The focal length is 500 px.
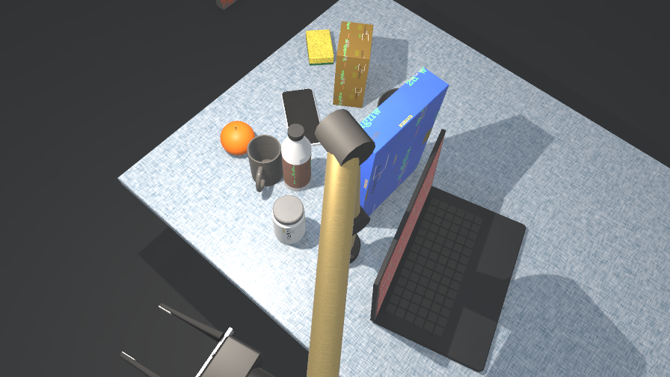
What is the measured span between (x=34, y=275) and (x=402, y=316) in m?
1.32

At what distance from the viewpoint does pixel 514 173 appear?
109.2cm

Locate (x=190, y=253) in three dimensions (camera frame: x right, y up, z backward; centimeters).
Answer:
(-49.5, -22.4, -169.5)

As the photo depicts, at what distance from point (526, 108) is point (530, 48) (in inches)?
47.90

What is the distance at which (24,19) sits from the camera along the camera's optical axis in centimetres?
215.9

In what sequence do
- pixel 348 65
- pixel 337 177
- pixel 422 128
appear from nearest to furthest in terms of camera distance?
pixel 337 177, pixel 422 128, pixel 348 65

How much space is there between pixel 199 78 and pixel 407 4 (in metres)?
1.02

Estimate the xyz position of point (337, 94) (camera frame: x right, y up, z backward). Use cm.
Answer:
(0.6, 21.2, -112.0)

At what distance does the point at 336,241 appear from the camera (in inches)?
23.56

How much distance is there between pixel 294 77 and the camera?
1187 millimetres

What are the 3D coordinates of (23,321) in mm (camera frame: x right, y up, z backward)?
(-982, -418, -1562)

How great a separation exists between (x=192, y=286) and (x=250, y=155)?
83.7 cm

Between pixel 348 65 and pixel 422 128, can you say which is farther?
pixel 348 65

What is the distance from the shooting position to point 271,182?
1033 millimetres

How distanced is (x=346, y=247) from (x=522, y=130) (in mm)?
717

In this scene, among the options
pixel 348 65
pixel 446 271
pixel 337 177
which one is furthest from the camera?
pixel 348 65

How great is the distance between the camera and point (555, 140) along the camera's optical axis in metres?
1.14

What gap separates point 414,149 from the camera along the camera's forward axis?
95.4 centimetres

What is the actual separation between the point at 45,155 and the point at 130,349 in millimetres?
825

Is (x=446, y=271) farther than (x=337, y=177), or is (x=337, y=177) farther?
(x=446, y=271)

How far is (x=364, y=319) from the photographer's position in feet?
3.03

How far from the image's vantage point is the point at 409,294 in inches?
36.88
